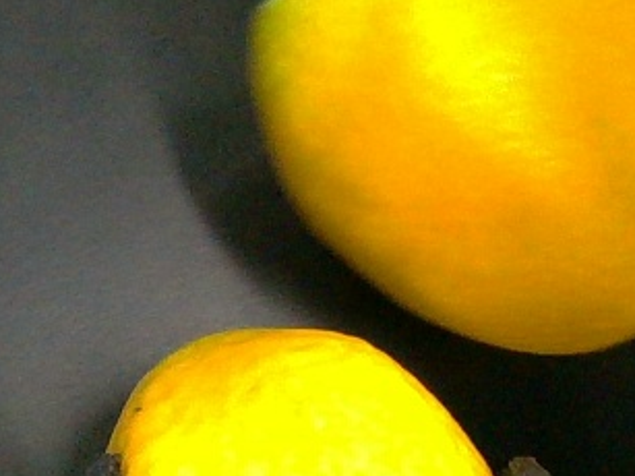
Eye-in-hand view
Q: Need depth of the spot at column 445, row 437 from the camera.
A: 4 inches.
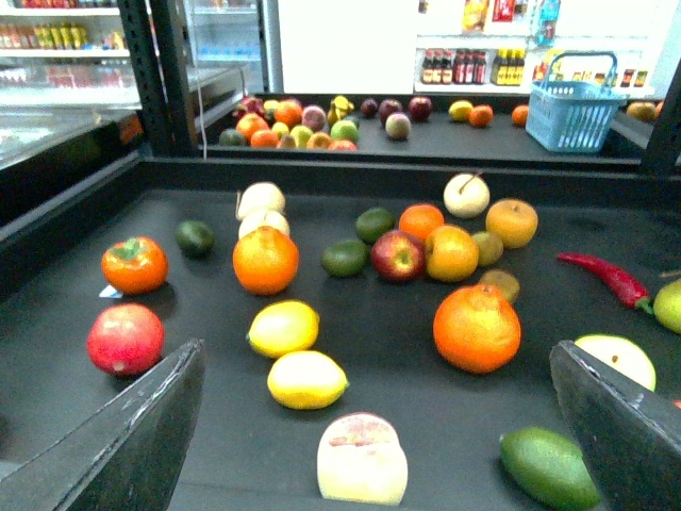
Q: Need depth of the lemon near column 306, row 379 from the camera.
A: 18 inches.
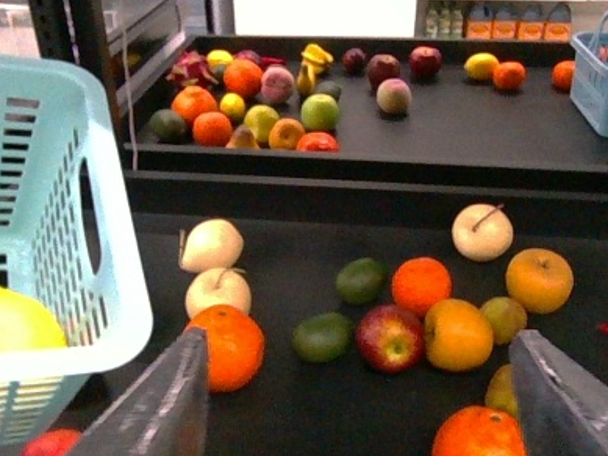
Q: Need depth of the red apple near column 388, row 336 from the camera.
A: 28 inches.
